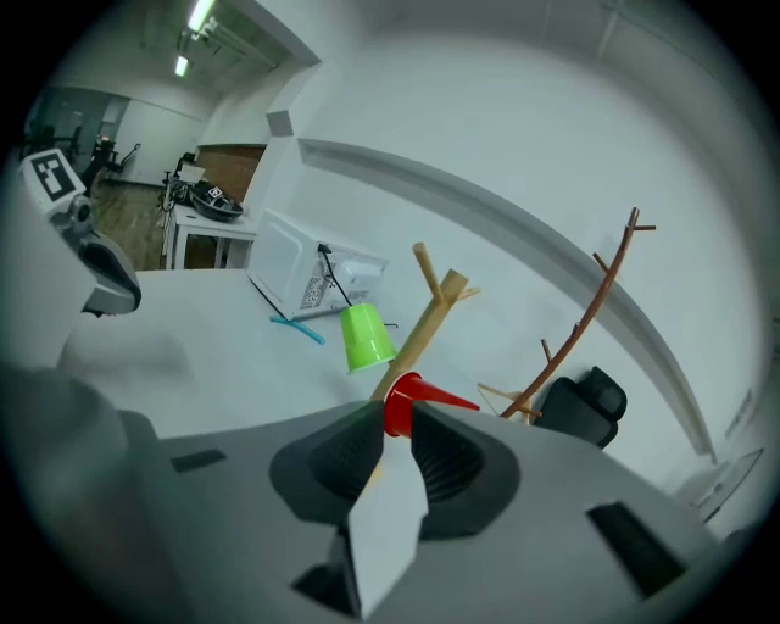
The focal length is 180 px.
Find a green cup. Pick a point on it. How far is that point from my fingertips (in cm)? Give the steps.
Where the fingertips would meet: at (386, 396), depth ≈ 10.7 cm
Green cup: at (367, 341), depth ≈ 20.8 cm
Ahead = object depth − fingertip depth = 20.8 − 10.7 = 10.1 cm
Right of the fingertips ≈ -2.8 cm
Down from the fingertips ≈ -1.6 cm
Distance = √(ahead² + right² + down²) = √(10.1² + (-2.8)² + (-1.6)²) = 10.6 cm
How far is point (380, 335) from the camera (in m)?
0.221
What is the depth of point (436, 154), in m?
0.695
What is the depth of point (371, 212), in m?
0.994
